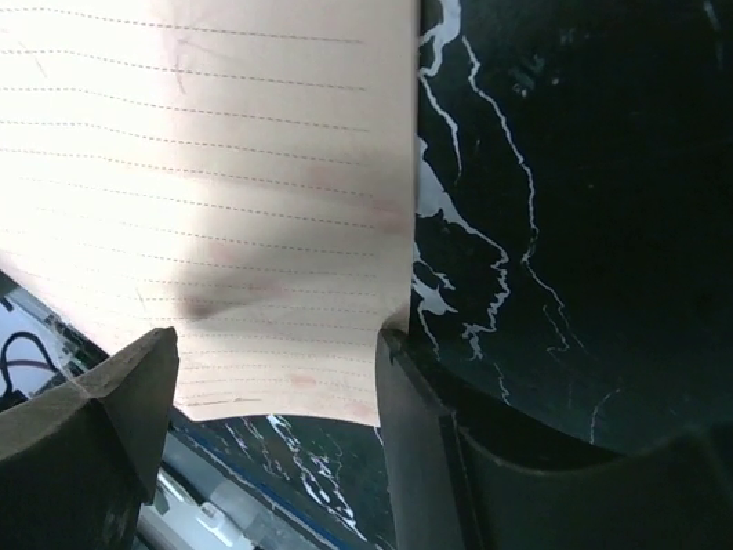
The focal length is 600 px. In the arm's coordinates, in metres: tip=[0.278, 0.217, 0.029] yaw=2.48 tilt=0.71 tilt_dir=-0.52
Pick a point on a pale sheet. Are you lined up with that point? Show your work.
Pale sheet: at (122, 93)
Spot straight below the gripper: (306, 305)
Offset right in the image: about -0.048 m
Offset up in the image: about 0.047 m
Image right, in the arm's axes = (cos(yaw), sin(yaw)) = (cos(2.48), sin(2.48)) = (-0.789, 0.614)
Image up, in the arm's axes = (-sin(yaw), cos(yaw)) = (-0.614, -0.789)
Move = offset right * image right + offset up * image up = -0.048 * (-0.789, 0.614) + 0.047 * (-0.614, -0.789) = (0.009, -0.067) m
Goal = tip + move = (0.278, 0.217) + (0.009, -0.067) = (0.287, 0.150) m
Length of the move = sqrt(0.009^2 + (-0.067)^2) = 0.068 m
Lined up (within 0.02 m)? 0.068 >= 0.02, so no
